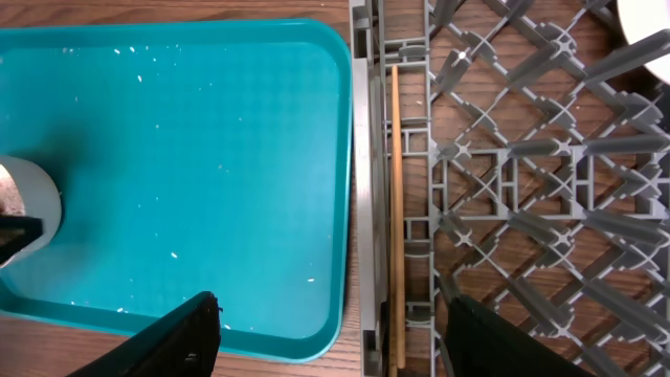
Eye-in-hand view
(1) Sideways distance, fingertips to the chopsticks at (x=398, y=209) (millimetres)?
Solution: Right by 50 millimetres
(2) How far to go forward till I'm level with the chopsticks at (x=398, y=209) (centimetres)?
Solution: Around 16.1 centimetres
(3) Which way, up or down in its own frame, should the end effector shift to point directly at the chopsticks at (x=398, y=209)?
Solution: Down
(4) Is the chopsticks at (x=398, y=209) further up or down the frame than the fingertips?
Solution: Up
